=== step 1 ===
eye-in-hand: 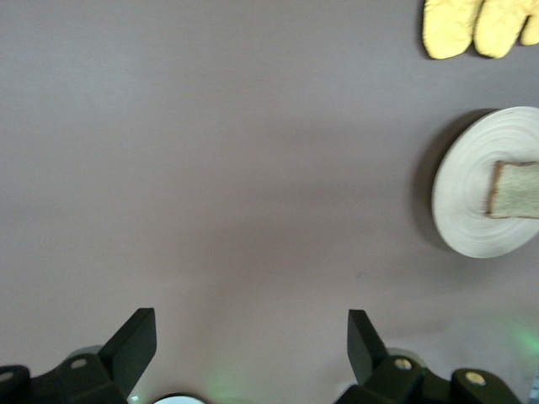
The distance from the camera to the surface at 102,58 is 46.7cm.
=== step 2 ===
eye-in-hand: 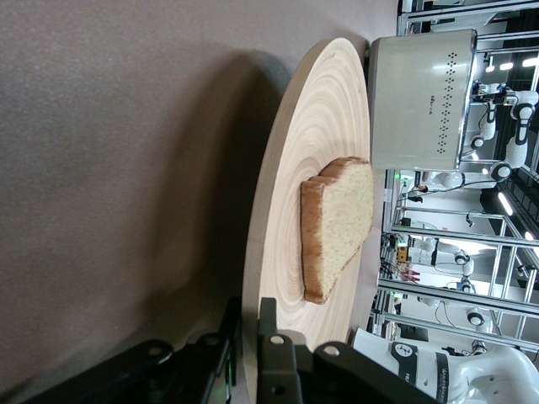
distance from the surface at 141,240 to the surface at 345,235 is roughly 21.7cm
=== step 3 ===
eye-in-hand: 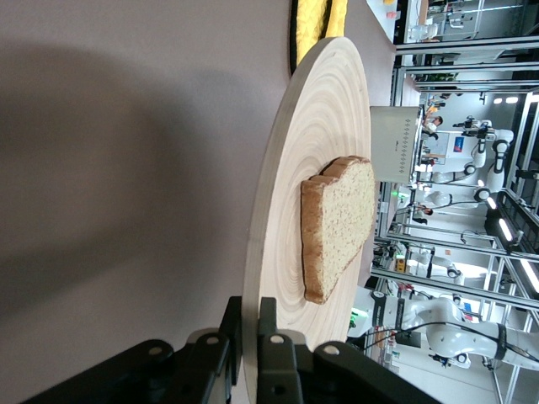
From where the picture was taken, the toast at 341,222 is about 27.0cm away.
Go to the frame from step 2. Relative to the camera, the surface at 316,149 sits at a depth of 26.0cm.
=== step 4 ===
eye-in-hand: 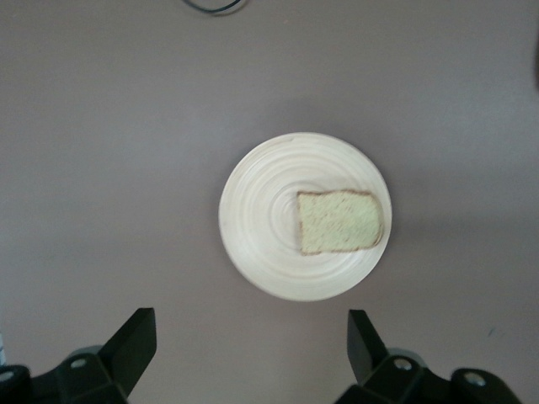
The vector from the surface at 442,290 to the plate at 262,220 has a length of 36.3cm.
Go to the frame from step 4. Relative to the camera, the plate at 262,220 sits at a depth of 61.2cm.
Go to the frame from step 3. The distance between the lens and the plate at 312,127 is 23.1cm.
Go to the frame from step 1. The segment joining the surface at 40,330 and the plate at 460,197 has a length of 81.8cm.
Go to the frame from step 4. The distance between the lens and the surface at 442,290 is 60.8cm.
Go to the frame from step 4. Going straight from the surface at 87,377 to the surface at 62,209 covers 68.3cm.
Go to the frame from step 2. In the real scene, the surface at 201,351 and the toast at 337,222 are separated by 19.6cm, point to point.
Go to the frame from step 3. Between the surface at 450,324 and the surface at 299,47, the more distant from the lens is the surface at 450,324.
